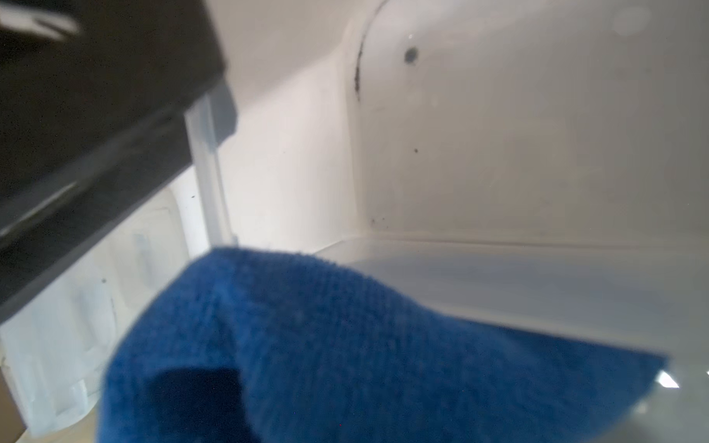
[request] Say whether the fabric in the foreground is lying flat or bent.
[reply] It is bent over into a fold rather than lying flat.
[request] How far does the surface at (372, 383) sit from the surface at (411, 421)?
[reply] 1 centimeter
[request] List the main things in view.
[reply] Blue cloth, pale marked surfaces, dark object, translucent plastic piece
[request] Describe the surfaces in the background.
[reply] They are smooth, off-white surfaces that meet at a corner and have a few dark marks.
[request] Quick sanity check: the blue cloth at (345, 355) more than 4 centimeters out from the camera? (yes/no)
[reply] yes
[request] Guess how far the surface at (360, 352) is from the lens.
[reply] 6 centimeters
